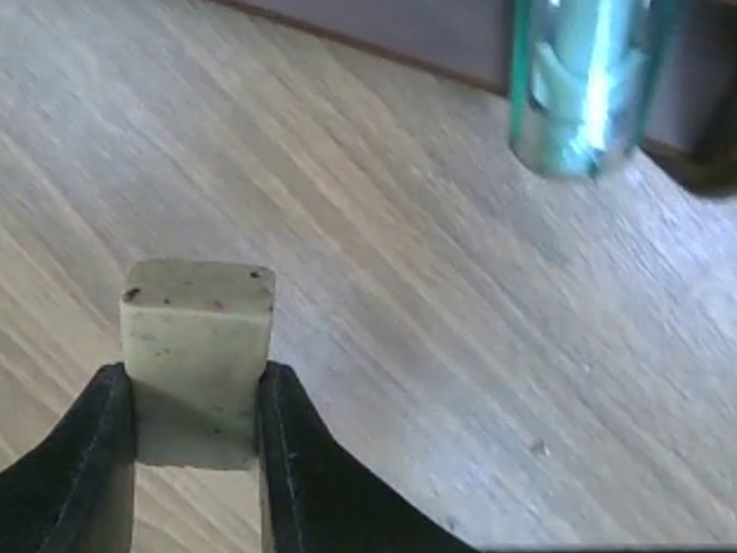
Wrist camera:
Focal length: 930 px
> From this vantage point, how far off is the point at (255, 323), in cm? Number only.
13.0
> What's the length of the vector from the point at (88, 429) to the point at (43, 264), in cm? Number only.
12.2
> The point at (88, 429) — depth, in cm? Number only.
11.1
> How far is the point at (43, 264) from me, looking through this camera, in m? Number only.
0.221
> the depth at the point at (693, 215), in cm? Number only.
21.3
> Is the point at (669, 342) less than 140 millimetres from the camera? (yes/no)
No.
